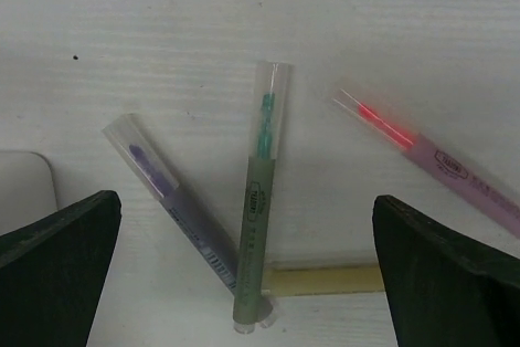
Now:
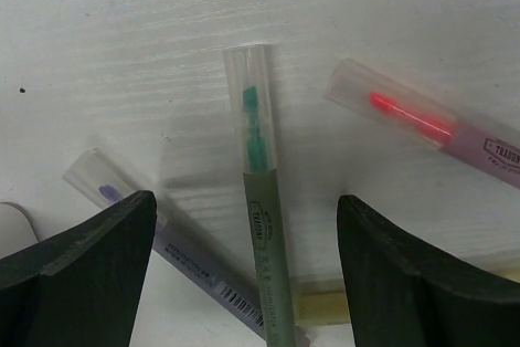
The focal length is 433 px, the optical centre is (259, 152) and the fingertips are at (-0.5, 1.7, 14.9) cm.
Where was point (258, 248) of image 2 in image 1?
[249, 220]
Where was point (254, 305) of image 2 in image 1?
[230, 271]
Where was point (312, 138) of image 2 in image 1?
[307, 133]
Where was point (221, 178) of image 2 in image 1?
[229, 156]
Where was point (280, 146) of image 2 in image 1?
[282, 140]
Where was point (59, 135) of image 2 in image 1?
[100, 99]
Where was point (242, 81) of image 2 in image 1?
[265, 86]
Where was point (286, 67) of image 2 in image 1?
[298, 75]
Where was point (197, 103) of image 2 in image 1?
[222, 91]
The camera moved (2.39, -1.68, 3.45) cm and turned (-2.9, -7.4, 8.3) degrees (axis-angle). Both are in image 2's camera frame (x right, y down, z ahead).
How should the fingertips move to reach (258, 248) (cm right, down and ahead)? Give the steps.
Match in image 1: (249, 220)
Lens distortion: small
Corrected for the turn = (249, 220) rotated by (2.9, 7.4, -8.3) degrees = (313, 195)
Shift in x = 313 − 258 = 55 px
Pixels from centre = 313 − 259 = 54 px
Depth = (focal length × move right − pixels from centre × move ahead) / shift = (433 × 2.39 − 54 × 3.45) / 55 = (1034.87 − 186.3) / 55 = 848.57 / 55 = 15.4 cm
Right of the camera = (x − centre x) × depth / focal length = (258 − 259) × 15.4 / 433 = 0.0 cm
Down from the camera = (y − centre y) × depth / focal length = (248 − 152) × 15.4 / 433 = 3.4 cm
From the fingertips = (right, down, depth) − fingertips = (0.0, 3.4, 15.4) − (-0.5, 1.7, 14.9) = (0.5, 1.7, 0.5) cm
Between the fingers? maybe
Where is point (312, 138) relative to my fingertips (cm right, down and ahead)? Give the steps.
Match in image 1: (307, 133)
Lens distortion: small
Corrected for the turn = (307, 133) rotated by (2.9, 7.4, -8.3) degrees = (360, 99)
Shift in x = 360 − 312 = 48 px
Pixels from centre = 360 − 259 = 101 px
Depth = (focal length × move right − pixels from centre × move ahead) / shift = (433 × 2.39 − 101 × 3.45) / 48 = (1034.87 − 348.45) / 48 = 686.42 / 48 = 14.3 cm
Right of the camera = (x − centre x) × depth / focal length = (312 − 259) × 14.3 / 433 = 1.8 cm
Down from the camera = (y − centre y) × depth / focal length = (138 − 152) × 14.3 / 433 = -0.5 cm
From the fingertips = (right, down, depth) − fingertips = (1.8, -0.5, 14.3) − (-0.5, 1.7, 14.9) = (2.3, -2.2, -0.6) cm
Between the fingers? no
